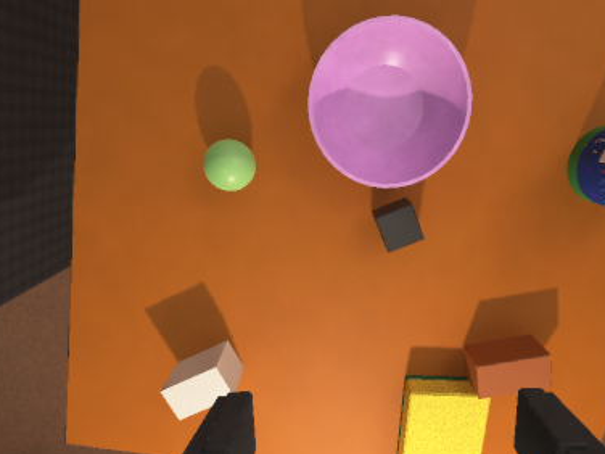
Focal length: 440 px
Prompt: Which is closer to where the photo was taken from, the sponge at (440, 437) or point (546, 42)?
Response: point (546, 42)

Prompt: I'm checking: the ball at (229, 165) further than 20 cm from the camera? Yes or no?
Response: yes

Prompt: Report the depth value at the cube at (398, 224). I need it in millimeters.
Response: about 346 mm

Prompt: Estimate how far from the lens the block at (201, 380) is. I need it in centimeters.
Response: about 36.9 cm

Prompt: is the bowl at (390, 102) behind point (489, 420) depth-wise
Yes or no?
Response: no

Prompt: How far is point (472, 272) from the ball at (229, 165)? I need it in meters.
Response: about 0.229 m

